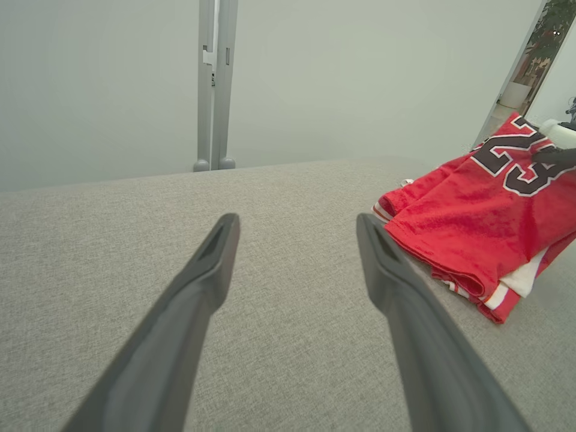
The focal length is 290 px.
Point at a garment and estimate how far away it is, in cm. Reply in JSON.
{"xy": [481, 209], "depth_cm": 31.9}
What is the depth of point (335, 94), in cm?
82.1
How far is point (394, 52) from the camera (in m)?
0.830
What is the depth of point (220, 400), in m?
0.172
